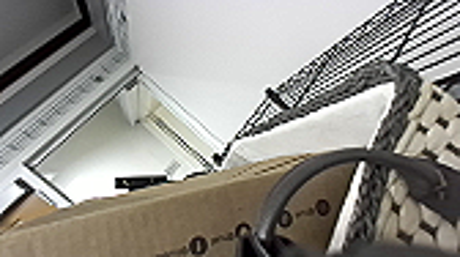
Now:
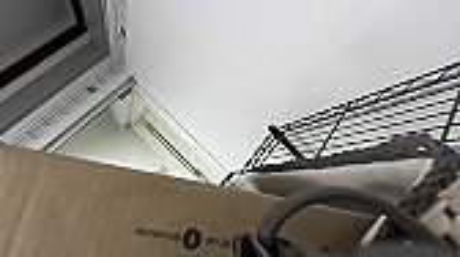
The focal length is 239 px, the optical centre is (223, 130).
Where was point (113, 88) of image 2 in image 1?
[119, 78]
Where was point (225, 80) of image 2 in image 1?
[220, 49]
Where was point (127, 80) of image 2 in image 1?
[132, 69]
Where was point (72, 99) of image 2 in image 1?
[78, 91]
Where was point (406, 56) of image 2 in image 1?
out of view
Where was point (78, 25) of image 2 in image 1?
[83, 20]
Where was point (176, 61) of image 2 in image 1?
[174, 39]
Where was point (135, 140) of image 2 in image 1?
[147, 137]
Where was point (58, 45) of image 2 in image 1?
[64, 40]
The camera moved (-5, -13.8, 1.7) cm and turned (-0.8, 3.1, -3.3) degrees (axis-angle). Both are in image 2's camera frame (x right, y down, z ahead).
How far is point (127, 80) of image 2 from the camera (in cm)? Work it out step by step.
Match in image 1: (132, 69)
Lens distortion: small
With the camera's turn undone = (132, 69) rotated by (0.8, -3.1, 3.3) degrees = (120, 58)
Disparity in y = 58 − 80 = -22 px
Pixels from centre = 58 − 130 = -72 px
Depth = (focal length × move down − pixels from centre × move ahead) / disparity = (239 × (-13.8) − (-72) × 1.7) / (-22) = (-3298.2 − (-122.4)) / (-22) = -3175.8 / (-22) = 144.4 cm
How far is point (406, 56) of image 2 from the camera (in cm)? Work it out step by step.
Match in image 1: out of view, so can't triangulate
Depth by eye ≈ 44.5 cm
